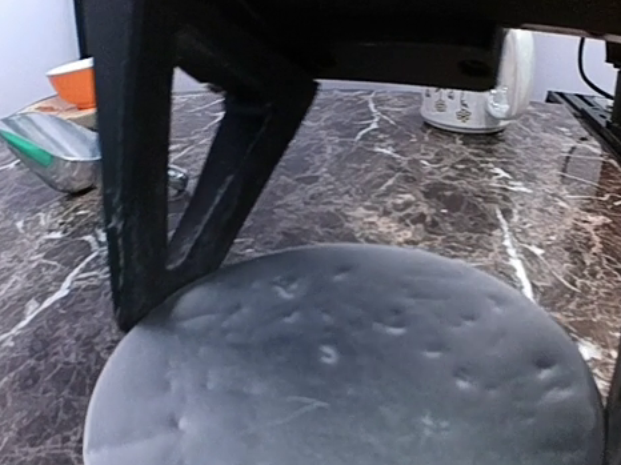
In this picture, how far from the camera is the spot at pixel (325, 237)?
23.8cm
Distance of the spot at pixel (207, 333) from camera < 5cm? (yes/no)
No
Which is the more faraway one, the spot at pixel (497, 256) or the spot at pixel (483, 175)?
The spot at pixel (483, 175)
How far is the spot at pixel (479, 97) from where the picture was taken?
35.3cm
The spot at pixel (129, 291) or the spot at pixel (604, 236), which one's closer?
The spot at pixel (129, 291)
